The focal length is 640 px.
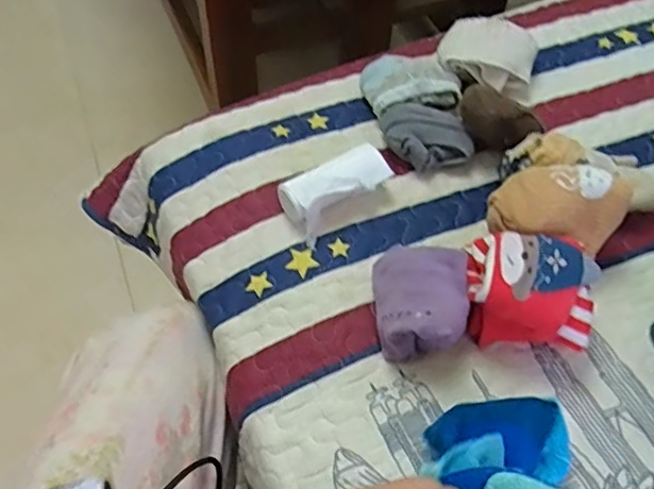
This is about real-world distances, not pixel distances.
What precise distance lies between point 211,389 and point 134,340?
74 mm

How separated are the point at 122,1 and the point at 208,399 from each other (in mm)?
1233

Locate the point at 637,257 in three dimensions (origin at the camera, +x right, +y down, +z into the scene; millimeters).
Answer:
(254, 11, 518)

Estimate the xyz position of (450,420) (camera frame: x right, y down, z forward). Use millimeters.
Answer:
(77, 110, 396)

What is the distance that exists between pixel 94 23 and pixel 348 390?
1211 mm

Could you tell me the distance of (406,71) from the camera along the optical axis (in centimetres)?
60.4

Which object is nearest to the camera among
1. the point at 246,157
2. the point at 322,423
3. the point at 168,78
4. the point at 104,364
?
the point at 322,423

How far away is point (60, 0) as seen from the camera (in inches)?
53.41

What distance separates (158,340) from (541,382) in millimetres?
300

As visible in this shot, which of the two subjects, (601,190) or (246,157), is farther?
(246,157)

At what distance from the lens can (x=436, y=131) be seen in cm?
56.0

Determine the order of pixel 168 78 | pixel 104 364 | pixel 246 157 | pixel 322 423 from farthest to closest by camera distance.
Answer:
pixel 168 78 > pixel 246 157 > pixel 104 364 > pixel 322 423

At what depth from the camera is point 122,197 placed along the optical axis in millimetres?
638

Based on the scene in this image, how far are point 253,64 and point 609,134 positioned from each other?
0.628 m

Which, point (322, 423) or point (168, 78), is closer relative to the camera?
point (322, 423)

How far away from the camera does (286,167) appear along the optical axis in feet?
1.853

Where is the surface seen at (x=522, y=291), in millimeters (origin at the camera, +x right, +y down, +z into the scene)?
(131, 32, 423)

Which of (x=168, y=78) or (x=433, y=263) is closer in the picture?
(x=433, y=263)

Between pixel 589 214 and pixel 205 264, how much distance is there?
308mm

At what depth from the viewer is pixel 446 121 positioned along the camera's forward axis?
0.567 m

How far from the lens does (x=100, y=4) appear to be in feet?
4.697

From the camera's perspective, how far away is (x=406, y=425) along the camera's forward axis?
43.9 centimetres

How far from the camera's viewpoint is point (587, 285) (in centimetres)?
43.6
